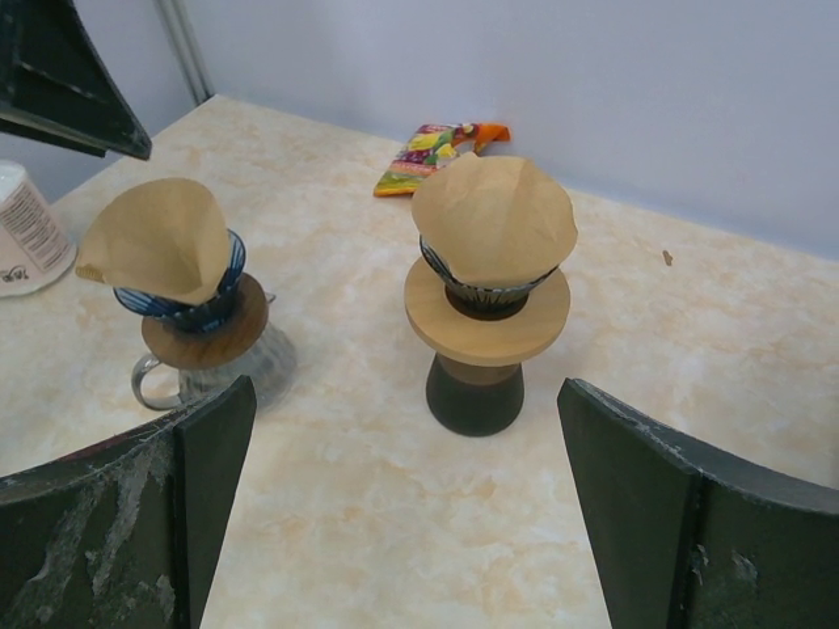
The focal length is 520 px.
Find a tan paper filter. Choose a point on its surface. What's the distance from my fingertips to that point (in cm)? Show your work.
Where the fingertips would meet: pixel (406, 388), depth ≈ 14.9 cm
Tan paper filter: pixel (159, 241), depth ≈ 36.1 cm
Forward = object depth − fingertip depth = 36.1 − 14.9 = 21.2 cm
Right of the fingertips ≈ -18.0 cm
Down from the fingertips ≈ -7.5 cm
Straight-line distance = √(forward² + right² + down²) = √(21.2² + (-18.0)² + (-7.5)²) = 28.8 cm
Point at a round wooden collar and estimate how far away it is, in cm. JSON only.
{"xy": [507, 341], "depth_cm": 34.5}
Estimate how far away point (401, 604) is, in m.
0.37
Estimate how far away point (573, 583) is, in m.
0.38
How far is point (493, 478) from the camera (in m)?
0.43
